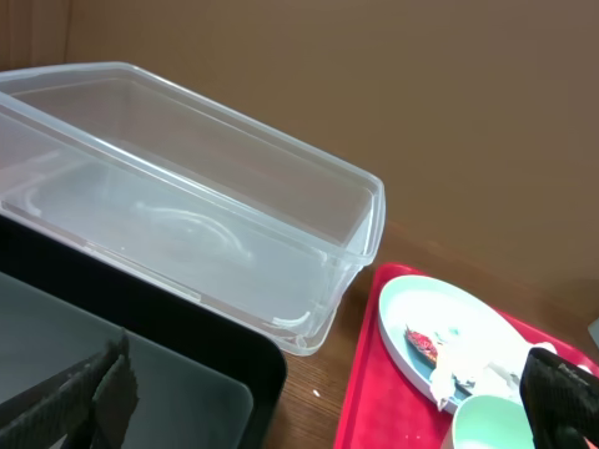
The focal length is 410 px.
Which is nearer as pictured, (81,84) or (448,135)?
(81,84)

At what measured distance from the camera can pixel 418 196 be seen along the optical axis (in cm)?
59.4

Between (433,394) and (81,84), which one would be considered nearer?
(433,394)

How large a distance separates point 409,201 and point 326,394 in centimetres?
36.7

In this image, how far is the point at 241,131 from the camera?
1.463ft

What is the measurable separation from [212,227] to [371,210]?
0.155 metres

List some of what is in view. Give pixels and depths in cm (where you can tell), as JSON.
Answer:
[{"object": "clear tub", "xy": [179, 198]}, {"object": "black tray", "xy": [80, 337], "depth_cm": 27.6}]

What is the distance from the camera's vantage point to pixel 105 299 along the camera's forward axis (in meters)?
0.291

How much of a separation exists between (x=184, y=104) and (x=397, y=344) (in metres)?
0.333

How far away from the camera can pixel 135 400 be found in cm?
10.1

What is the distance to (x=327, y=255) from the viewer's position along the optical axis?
28.1 cm

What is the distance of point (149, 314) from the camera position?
0.288 metres

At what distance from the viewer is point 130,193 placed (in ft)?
1.053

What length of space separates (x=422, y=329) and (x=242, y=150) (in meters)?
0.271

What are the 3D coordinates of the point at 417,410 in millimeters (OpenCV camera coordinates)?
(96, 152, 321)

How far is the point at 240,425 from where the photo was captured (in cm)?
26.3

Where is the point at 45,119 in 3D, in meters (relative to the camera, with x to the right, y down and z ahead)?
(-0.182, -0.076, 0.303)

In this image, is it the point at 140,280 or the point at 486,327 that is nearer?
the point at 140,280
